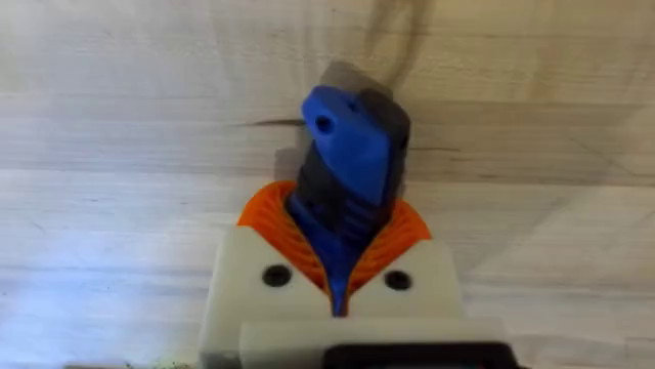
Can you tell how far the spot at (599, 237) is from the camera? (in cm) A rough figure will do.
22 cm.
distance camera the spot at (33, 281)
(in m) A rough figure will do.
0.27 m.
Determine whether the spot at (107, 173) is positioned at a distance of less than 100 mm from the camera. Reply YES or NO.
NO.
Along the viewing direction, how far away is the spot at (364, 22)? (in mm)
153 mm.
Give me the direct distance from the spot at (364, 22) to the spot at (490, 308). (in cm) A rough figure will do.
21 cm.
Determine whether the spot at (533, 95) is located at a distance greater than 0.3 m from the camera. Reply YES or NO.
NO.
